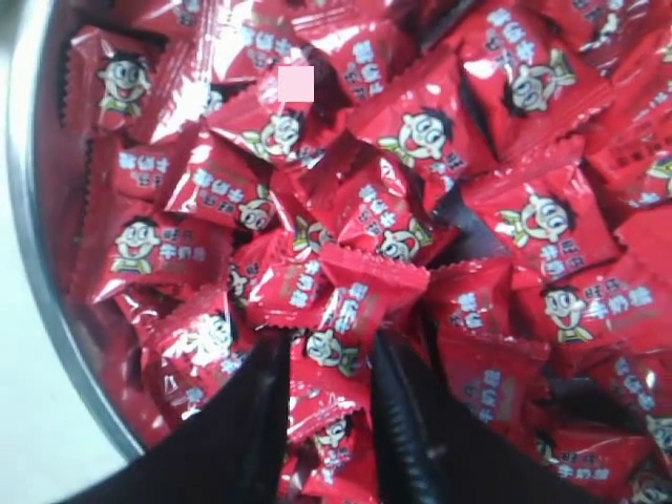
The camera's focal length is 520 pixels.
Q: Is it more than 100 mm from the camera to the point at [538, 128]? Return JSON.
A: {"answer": true}
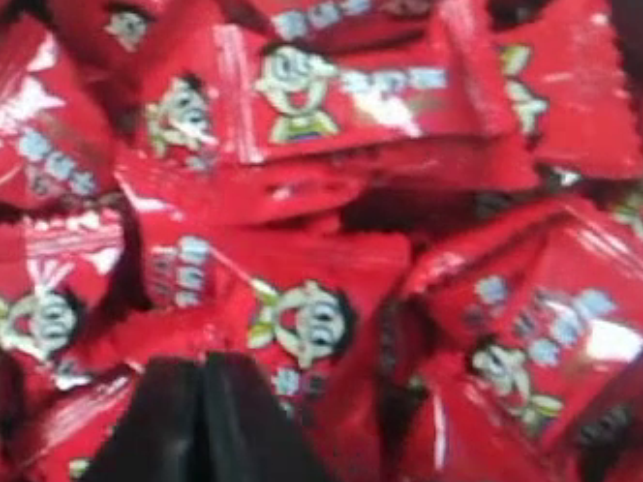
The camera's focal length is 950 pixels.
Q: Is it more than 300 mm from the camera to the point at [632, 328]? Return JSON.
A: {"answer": false}
